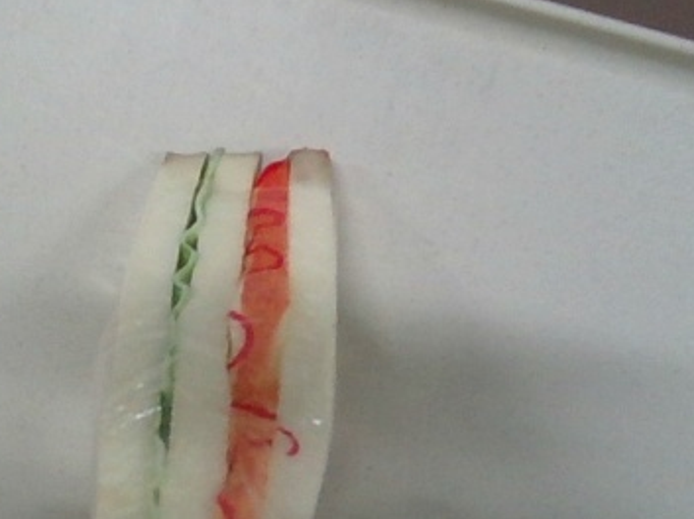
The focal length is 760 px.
Of the spot at pixel (56, 325) and the spot at pixel (293, 445), which one is farther from the camera? The spot at pixel (56, 325) is deeper.
At what distance from the camera does the spot at pixel (46, 8) appear? Answer in inches. 8.2 inches.
The spot at pixel (637, 415): less than 20 inches from camera? yep
is the camera less than 13 inches away from the spot at pixel (288, 345) yep
Given the spot at pixel (671, 274) and the spot at pixel (181, 213), return the one closer to the camera. The nearer one is the spot at pixel (181, 213).
What's the 3D distance the spot at pixel (293, 445) to the spot at pixel (181, 213)? Answer in inches. ~2.4 inches
Measure the spot at pixel (56, 325) to the spot at pixel (671, 274), straight line. Answer in inches. About 7.2 inches, straight-line.
